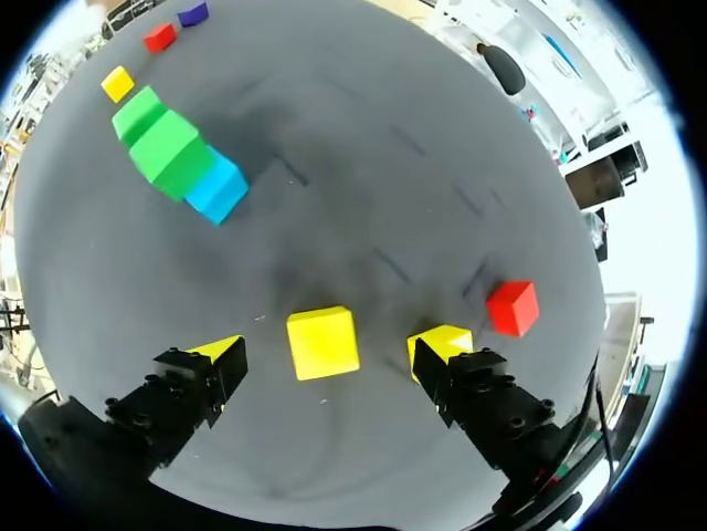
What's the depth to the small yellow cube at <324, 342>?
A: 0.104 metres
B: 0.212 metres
A
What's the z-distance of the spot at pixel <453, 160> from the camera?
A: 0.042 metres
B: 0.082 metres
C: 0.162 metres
C
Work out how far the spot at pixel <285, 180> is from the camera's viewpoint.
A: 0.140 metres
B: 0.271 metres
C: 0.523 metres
A
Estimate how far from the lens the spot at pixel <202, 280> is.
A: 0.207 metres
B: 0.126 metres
B
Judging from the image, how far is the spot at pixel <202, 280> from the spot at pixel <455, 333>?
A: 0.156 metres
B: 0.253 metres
A
